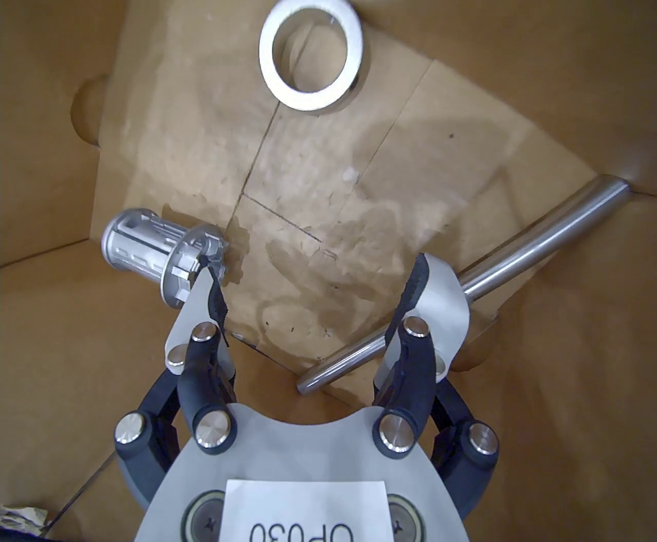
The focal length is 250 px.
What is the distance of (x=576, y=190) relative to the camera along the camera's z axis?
43.6cm
